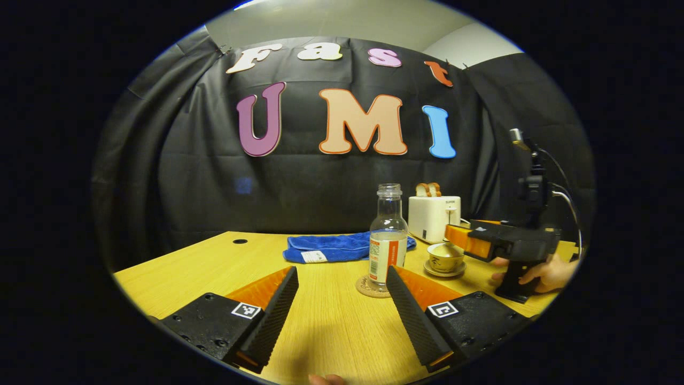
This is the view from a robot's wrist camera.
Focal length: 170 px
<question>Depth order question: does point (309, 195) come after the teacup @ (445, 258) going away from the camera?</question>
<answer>yes</answer>
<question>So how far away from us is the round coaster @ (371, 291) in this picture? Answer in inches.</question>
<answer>9.4 inches.</answer>
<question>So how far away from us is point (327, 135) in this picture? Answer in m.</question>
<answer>Maybe 0.571 meters.</answer>
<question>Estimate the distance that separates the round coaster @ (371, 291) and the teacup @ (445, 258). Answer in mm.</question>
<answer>About 145 millimeters, straight-line.</answer>
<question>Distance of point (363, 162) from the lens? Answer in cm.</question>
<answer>Estimated at 60.6 centimeters.</answer>
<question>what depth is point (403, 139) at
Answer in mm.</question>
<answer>I'd say 611 millimeters.</answer>
